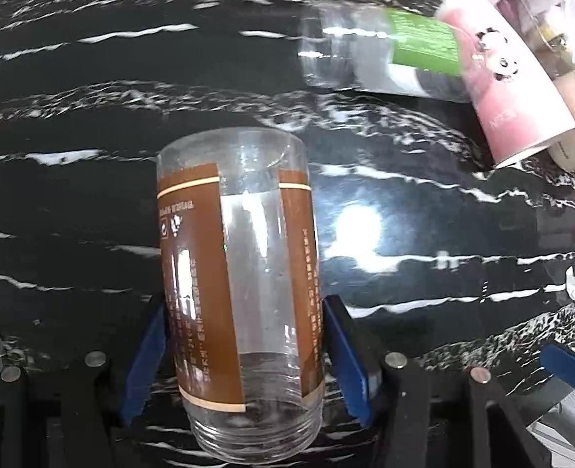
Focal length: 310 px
Operator: Do you think the brown label @ [201, 295] or the point at [178, 462] is closer to the camera?
Robot: Pretty sure it's the brown label @ [201, 295].
Operator: Do you think the point at [65, 263] or the point at [303, 329] is closer to the camera?
Robot: Pretty sure it's the point at [303, 329].
Operator: Do you think the black marble table @ [77, 194] or the point at [284, 275] is closer to the camera?
Robot: Pretty sure it's the point at [284, 275].
Operator: Do you think the point at [239, 433] or the point at [6, 210] is closer to the camera?
Robot: Pretty sure it's the point at [239, 433].
Operator: Tell me if the point at [31, 234] is beyond 0.071 meters from the camera.
Robot: Yes.
Operator: Calculate the distance from the point at [31, 234] to the black marble table @ [77, 194].
Robot: Best guess: 0.045 meters.
